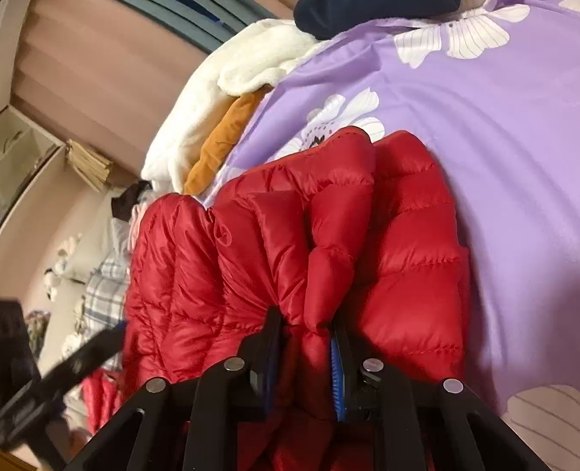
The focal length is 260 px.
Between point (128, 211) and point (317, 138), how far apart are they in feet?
4.782

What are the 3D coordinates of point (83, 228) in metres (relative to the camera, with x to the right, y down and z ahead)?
(-1.426, -0.067, 1.396)

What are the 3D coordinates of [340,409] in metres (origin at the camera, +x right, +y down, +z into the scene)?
(0.014, 0.050, 0.063)

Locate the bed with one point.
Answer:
[543, 147]

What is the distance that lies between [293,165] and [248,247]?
0.211ft

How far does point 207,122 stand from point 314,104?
0.258 metres

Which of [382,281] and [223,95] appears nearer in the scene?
[382,281]

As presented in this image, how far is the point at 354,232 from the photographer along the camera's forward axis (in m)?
0.111

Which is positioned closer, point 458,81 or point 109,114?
point 458,81

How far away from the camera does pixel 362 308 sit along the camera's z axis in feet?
0.344

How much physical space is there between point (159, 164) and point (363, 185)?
2.107ft

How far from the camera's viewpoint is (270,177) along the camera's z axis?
160 millimetres

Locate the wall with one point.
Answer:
(28, 258)

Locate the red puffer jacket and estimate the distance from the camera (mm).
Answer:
[344, 246], 107 mm

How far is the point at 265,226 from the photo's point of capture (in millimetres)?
117

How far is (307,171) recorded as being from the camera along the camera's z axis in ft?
0.473

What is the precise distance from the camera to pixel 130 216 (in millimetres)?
1371

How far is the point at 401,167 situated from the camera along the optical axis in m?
0.141

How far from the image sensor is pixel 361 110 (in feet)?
1.007

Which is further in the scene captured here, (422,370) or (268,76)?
(268,76)
